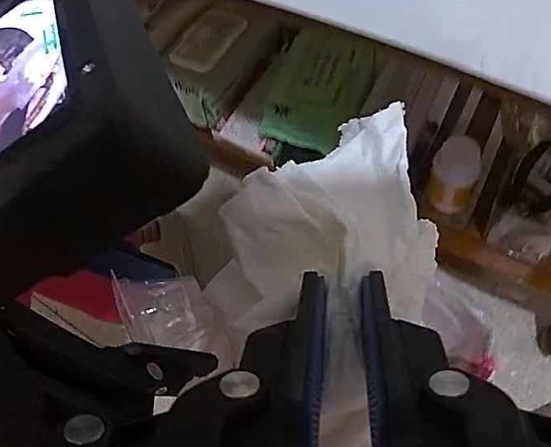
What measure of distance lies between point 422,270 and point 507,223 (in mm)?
379

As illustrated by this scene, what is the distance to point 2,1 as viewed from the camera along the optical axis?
0.113 meters

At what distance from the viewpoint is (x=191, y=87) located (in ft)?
1.833

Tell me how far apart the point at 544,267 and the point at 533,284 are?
0.023 m

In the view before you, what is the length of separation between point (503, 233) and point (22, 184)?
48.4 cm

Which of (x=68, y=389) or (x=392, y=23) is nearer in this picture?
(x=68, y=389)

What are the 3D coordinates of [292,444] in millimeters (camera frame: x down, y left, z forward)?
(33, -2, 70)

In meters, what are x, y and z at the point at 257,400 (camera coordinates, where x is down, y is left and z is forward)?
(0.028, 0.003, 0.077)

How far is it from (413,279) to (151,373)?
96 mm

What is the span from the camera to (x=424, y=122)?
52.2cm

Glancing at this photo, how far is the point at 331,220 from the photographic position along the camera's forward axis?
0.445 ft

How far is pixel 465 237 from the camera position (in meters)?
0.510

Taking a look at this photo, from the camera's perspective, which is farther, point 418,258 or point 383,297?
point 418,258

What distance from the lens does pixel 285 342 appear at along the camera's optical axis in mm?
93

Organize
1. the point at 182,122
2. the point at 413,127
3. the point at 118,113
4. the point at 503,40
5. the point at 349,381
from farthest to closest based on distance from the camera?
the point at 413,127
the point at 503,40
the point at 349,381
the point at 182,122
the point at 118,113

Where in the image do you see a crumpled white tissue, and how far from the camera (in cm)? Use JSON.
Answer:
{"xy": [335, 204], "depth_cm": 13.8}

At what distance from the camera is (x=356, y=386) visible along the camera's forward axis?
0.121 meters

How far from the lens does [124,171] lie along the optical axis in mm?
85
